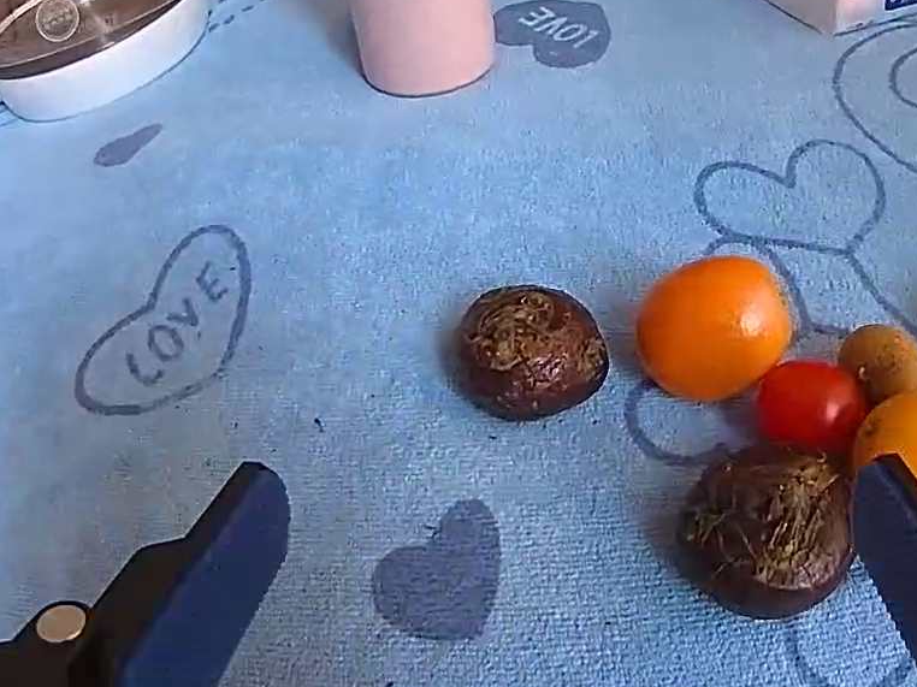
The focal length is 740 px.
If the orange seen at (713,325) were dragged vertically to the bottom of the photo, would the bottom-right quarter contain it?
yes

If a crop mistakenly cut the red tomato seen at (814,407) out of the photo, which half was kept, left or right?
left

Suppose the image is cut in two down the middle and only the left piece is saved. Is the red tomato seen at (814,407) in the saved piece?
no

